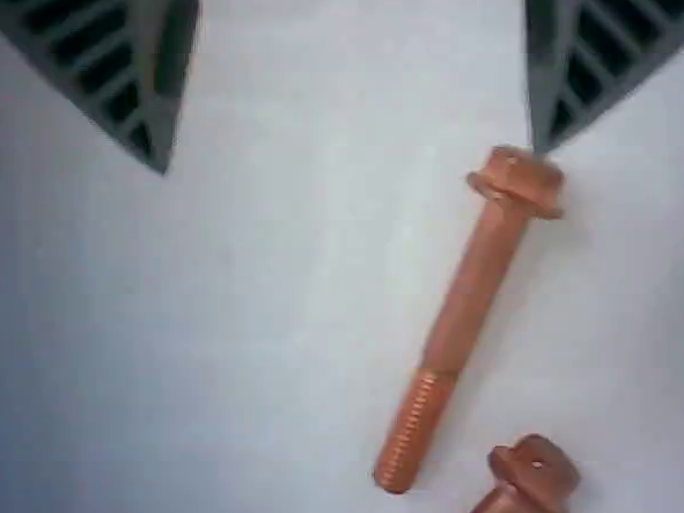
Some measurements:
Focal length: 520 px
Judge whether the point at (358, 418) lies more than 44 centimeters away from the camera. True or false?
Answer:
false
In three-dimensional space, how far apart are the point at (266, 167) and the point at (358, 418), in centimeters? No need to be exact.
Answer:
12 centimeters
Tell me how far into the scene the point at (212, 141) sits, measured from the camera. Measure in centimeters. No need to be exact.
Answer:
23 centimeters
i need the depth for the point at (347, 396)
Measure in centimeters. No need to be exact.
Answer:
22 centimeters
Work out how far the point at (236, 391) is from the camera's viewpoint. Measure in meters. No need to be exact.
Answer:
0.22 meters
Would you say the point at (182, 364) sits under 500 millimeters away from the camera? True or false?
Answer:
true
